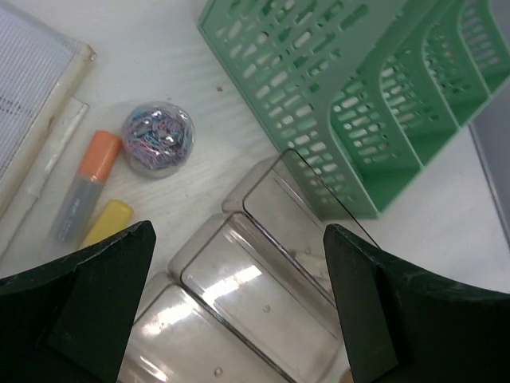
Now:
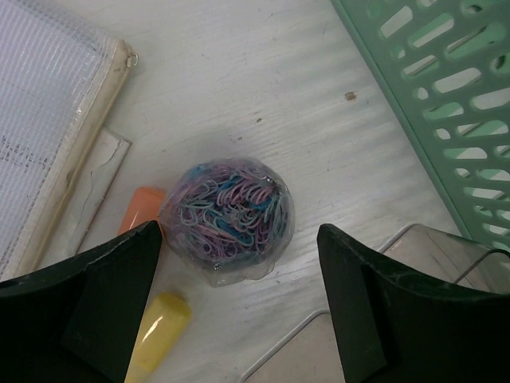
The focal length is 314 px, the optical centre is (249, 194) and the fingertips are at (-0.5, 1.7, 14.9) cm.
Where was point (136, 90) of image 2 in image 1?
[93, 76]
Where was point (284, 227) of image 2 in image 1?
[189, 145]
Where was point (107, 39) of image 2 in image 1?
[78, 43]
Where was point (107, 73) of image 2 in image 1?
[78, 61]
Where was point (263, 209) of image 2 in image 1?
[177, 135]
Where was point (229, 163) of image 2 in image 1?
[157, 108]
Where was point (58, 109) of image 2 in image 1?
[44, 80]
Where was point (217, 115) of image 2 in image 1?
[142, 94]
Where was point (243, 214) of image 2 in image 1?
[166, 137]
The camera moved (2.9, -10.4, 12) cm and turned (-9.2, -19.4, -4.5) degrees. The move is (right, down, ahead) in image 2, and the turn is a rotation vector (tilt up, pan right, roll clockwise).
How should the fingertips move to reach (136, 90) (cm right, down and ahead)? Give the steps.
In image 1: (93, 76)
Lens distortion: small
Corrected for the turn = (93, 76) rotated by (9.2, 19.4, 4.5) degrees = (215, 21)
Disparity in x = 215 - 136 = 79 px
Pixels from centre = 215 - 249 = -34 px
Depth = (focal length * move right - pixels from centre * move ahead) / disparity = (314 * 2.9 - (-34) * 12) / 79 = (910.6 - (-408)) / 79 = 1318.6 / 79 = 16.7 cm
Right of the camera = (x - centre x) * depth / focal length = (136 - 249) * 16.7 / 314 = -6.0 cm
Down from the camera = (y - centre y) * depth / focal length = (90 - 194) * 16.7 / 314 = -5.5 cm
From the fingertips = (right, down, depth) - fingertips = (-6.0, -5.5, 16.7) - (-0.5, 1.7, 14.9) = (-5.5, -7.2, 1.8) cm
Is that point where the fingertips would close? no
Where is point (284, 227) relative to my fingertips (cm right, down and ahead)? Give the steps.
In image 1: (189, 145)
Lens distortion: small
Corrected for the turn = (189, 145) rotated by (9.2, 19.4, 4.5) degrees = (303, 91)
Disparity in y = 91 - 227 = -136 px
Pixels from centre = 91 - 194 = -103 px
Depth = (focal length * move down - pixels from centre * move ahead) / disparity = (314 * (-10.4) - (-103) * 12) / (-136) = (-3265.6 - (-1236)) / (-136) = -2029.6 / (-136) = 14.9 cm
Right of the camera = (x - centre x) * depth / focal length = (284 - 249) * 14.9 / 314 = 1.7 cm
Down from the camera = (y - centre y) * depth / focal length = (227 - 194) * 14.9 / 314 = 1.6 cm
From the fingertips = (right, down, depth) - fingertips = (1.7, 1.6, 14.9) - (-0.5, 1.7, 14.9) = (2.2, -0.1, 0.0) cm
Is that point where the fingertips would close? maybe
